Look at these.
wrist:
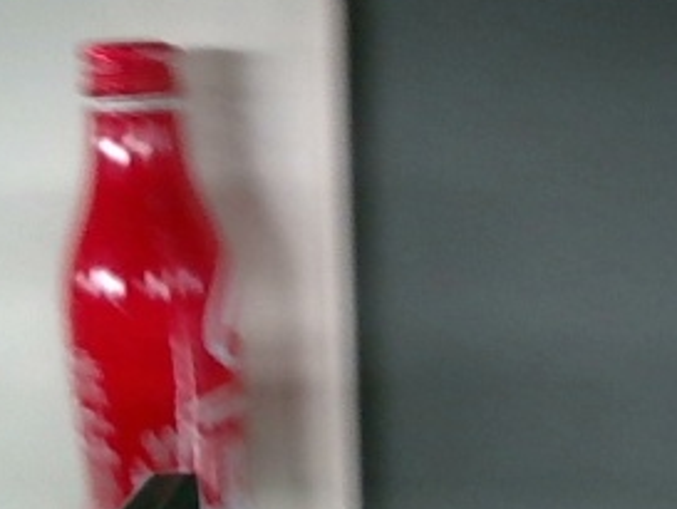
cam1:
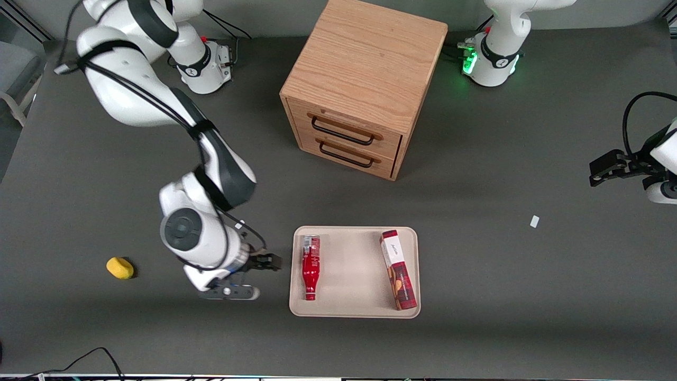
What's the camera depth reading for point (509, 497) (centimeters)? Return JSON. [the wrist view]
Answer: {"result_cm": 34.3}
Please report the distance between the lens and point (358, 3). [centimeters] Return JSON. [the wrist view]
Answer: {"result_cm": 32.5}
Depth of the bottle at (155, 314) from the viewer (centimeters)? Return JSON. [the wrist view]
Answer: {"result_cm": 32.6}
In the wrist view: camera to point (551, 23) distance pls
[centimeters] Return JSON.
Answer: {"result_cm": 30.9}
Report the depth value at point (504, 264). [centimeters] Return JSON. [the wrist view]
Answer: {"result_cm": 32.9}
